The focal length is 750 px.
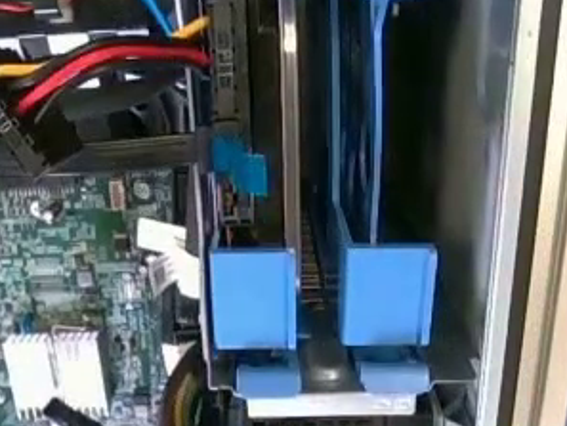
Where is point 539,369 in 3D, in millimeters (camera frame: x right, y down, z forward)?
(127, 79, 379)

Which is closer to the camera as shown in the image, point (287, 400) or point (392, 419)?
point (287, 400)

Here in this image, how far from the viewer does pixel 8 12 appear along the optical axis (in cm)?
21.0

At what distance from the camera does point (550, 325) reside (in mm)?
372

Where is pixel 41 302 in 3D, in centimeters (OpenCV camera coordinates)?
(-11.2, 4.1, 33.7)

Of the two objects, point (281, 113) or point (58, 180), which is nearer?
point (281, 113)

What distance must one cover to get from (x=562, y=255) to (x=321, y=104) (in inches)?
7.57

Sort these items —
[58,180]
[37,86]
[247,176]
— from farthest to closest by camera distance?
[58,180], [247,176], [37,86]

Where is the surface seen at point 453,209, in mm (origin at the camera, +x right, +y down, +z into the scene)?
(47, -1, 217)

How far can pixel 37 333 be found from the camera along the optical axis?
0.340m

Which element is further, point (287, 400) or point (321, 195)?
point (321, 195)

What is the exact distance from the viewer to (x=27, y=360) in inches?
13.28

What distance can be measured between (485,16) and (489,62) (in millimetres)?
11

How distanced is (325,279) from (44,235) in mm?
163

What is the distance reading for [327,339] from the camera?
0.207 metres

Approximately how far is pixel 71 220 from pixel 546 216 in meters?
0.214

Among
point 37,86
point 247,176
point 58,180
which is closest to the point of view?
point 37,86

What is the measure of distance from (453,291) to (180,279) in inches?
4.18

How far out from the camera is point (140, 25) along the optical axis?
0.219 meters

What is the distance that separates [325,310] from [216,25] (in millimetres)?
86

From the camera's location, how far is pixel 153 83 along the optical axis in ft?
0.598

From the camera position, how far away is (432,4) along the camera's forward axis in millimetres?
212

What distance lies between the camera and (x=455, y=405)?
0.681 ft
